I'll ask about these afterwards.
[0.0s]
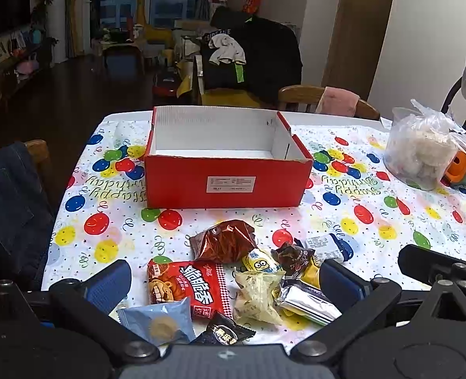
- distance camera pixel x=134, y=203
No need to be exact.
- roughly 0.51 metres
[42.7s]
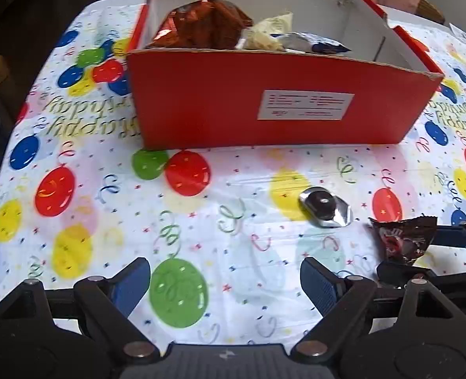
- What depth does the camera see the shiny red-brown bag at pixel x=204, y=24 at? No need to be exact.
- roughly 0.22 metres
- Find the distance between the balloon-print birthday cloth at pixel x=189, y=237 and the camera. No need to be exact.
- roughly 0.23 metres
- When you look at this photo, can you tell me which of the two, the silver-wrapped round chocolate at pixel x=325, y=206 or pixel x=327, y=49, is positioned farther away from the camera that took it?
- pixel x=327, y=49
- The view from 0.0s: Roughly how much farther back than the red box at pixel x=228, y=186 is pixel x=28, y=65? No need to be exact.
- roughly 2.34 metres
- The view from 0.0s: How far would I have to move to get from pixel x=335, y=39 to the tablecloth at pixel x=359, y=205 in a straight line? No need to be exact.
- roughly 2.24 metres
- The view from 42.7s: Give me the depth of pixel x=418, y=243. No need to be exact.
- roughly 0.20 metres
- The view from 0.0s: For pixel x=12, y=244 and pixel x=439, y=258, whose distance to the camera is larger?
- pixel x=12, y=244
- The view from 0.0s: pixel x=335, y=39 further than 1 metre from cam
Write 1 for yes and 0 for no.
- 1
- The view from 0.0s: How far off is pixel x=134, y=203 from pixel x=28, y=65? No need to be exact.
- roughly 3.73 metres
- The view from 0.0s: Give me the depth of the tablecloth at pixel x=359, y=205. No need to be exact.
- roughly 0.58 metres
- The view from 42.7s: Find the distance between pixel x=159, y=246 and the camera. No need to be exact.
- roughly 0.22 metres
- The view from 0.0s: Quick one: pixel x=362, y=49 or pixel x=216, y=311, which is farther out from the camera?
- pixel x=362, y=49
